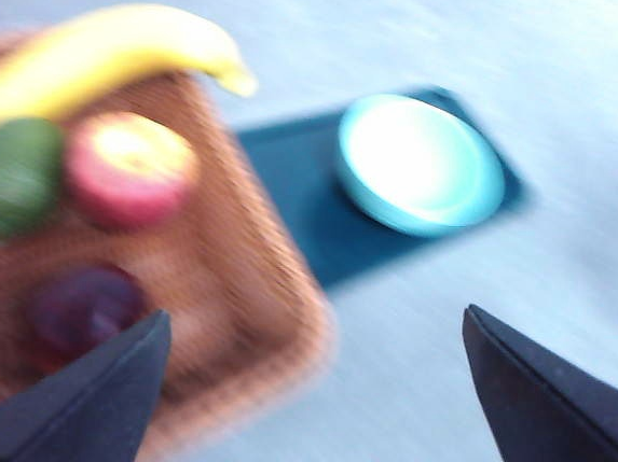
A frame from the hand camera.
(1) Figure out the distance from the fingertips to the plum @ <85, 306>.
(A) 3.5 centimetres
(B) 16.7 centimetres
(C) 7.7 centimetres
(D) 36.2 centimetres
Solution: B
